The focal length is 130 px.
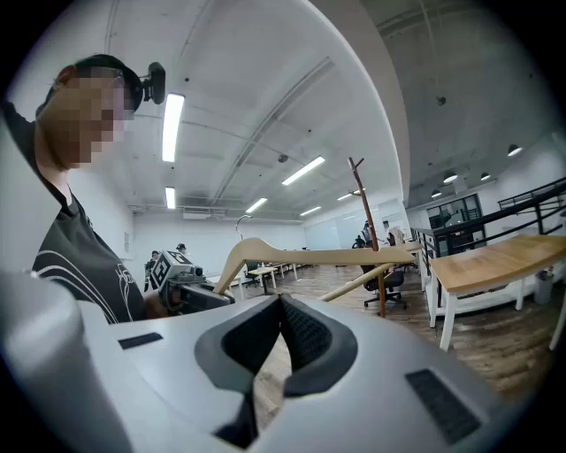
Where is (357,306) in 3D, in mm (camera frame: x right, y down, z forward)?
(1208, 1296, 1823)

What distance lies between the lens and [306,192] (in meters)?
5.463

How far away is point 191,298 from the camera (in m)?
0.194

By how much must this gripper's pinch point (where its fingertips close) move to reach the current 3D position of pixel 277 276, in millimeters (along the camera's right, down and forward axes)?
(-255, 2020, 5282)

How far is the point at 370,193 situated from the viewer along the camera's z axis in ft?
17.432

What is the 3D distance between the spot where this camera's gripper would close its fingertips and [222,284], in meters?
0.167

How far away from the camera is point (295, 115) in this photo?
6.768ft

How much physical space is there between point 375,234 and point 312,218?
5218 millimetres

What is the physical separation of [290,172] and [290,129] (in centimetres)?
163.9

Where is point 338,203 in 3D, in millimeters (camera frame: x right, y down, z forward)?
(2365, -1037, 5477)

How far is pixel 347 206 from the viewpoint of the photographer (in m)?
5.290

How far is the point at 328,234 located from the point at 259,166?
152.22 inches

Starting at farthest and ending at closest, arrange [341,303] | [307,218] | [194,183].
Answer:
1. [307,218]
2. [194,183]
3. [341,303]

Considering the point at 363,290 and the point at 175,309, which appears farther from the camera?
the point at 363,290

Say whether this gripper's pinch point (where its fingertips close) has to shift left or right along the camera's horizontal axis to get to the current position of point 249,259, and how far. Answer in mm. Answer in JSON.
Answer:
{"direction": "left", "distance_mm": 51}

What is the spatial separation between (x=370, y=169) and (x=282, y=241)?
456.2 cm

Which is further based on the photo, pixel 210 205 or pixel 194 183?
pixel 210 205

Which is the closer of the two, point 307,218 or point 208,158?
point 208,158

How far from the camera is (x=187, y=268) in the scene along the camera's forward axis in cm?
24.1

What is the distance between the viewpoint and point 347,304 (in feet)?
6.582

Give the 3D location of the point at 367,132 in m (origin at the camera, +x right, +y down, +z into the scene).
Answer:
(1.994, -2.254, 2.468)

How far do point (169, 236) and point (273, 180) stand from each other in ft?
13.477

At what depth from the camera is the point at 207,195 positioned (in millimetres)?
4082

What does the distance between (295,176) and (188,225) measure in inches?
160.77

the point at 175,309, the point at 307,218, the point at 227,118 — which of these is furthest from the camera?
the point at 307,218

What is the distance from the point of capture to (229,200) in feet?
16.310

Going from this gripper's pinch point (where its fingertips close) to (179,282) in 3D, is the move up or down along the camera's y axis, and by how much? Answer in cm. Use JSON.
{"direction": "down", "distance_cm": 5.1}
